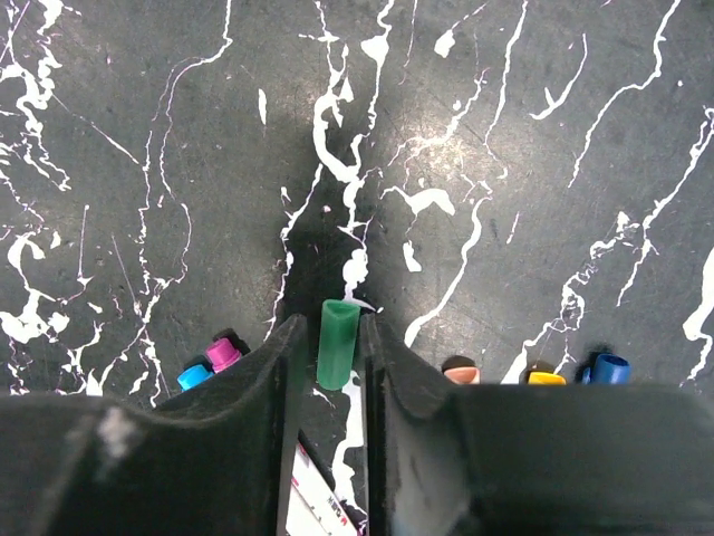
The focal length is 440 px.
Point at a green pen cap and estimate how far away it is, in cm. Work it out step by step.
Pixel: (338, 342)
Endpoints: (333, 390), (342, 300)
Apparent span = √((342 − 333)² + (390 − 300)²) = 90 px
Actual span ≈ 3.2 cm
Distance = focal length × actual span / apparent span = 440 × 3.2 / 90 = 15.6 cm
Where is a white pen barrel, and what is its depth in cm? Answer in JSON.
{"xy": [314, 498], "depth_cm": 17.0}
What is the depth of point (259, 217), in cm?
14.8
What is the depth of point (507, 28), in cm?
13.2
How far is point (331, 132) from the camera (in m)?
0.14
